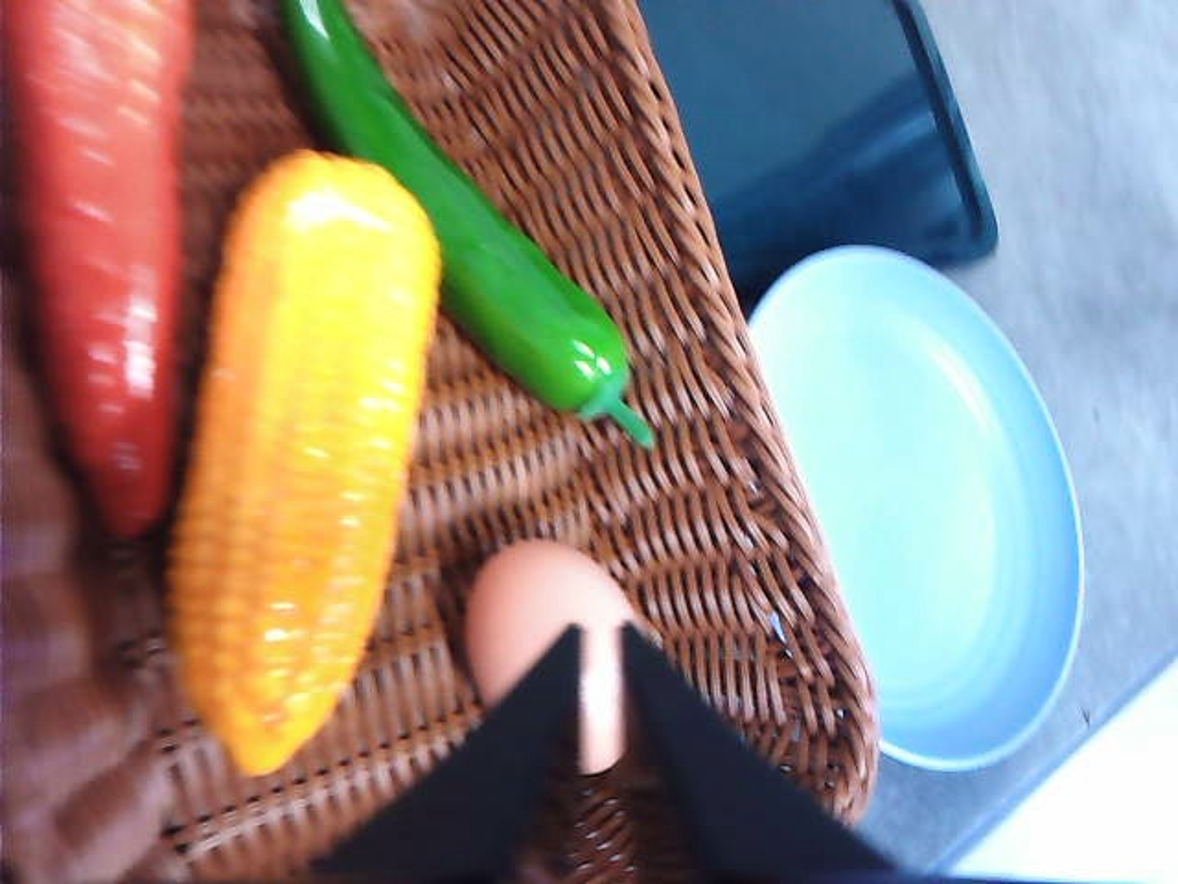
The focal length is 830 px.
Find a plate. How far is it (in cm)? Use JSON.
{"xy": [913, 413], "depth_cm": 37.6}
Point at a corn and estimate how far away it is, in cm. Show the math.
Position in the image: (324, 304)
Opposite edges: (244, 770), (350, 161)
Span in pixels = sqrt((350 - 244)**2 + (770 - 161)**2) = 618 px
Actual span ~ 13.6 cm
Depth = focal length * actual span / span in pixels = 830 * 13.6 / 618 = 18.3 cm
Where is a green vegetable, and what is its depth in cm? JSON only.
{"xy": [538, 323], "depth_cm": 23.2}
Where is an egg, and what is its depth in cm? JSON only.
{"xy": [538, 588], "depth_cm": 20.9}
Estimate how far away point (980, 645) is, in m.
0.364
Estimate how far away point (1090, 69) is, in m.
0.576
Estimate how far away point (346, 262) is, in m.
0.190
